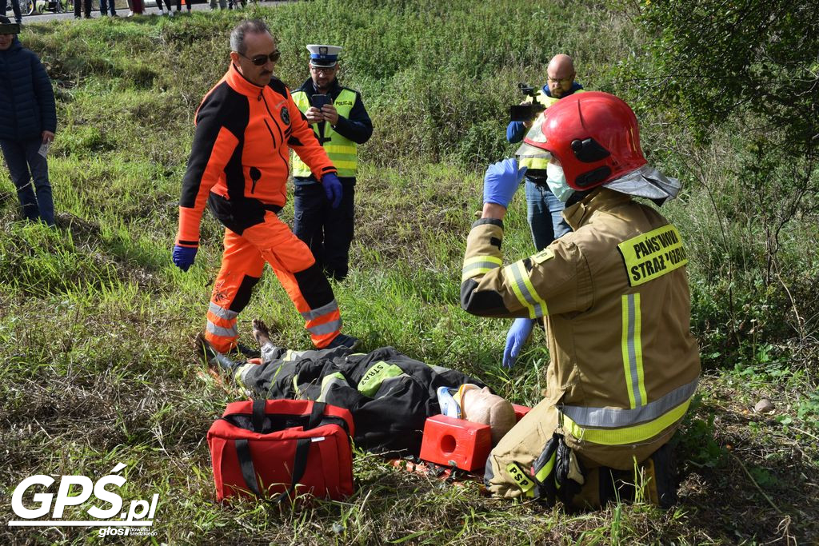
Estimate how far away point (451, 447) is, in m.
3.412
